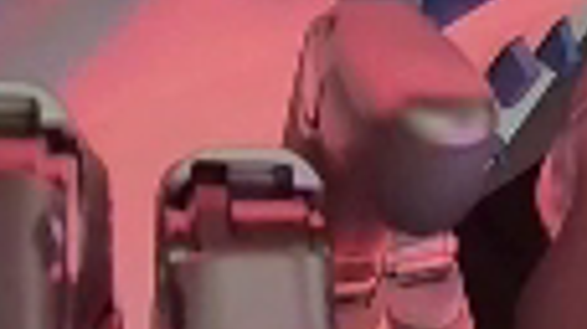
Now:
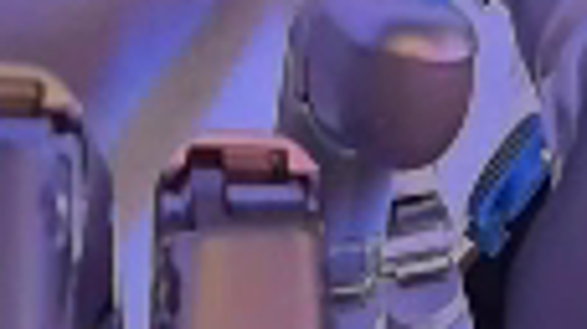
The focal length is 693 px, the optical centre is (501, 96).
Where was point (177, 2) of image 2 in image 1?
out of view
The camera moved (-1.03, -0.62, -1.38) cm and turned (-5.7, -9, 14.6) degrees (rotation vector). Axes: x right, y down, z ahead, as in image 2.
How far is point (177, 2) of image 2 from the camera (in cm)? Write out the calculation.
In image 1: out of view, so can't triangulate
Depth ≈ 11.9 cm
